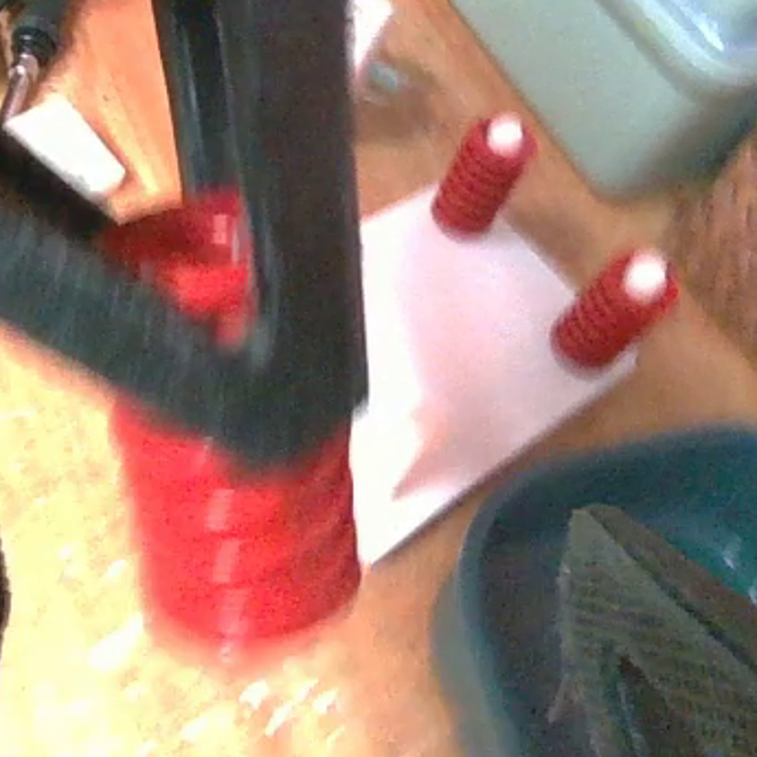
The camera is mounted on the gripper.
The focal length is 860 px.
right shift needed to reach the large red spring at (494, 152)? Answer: yep
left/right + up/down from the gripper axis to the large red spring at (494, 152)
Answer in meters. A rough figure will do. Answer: It's 0.09 meters right and 0.05 meters down.
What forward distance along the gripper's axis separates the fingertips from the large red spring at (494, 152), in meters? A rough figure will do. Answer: I'd say 0.27 meters.
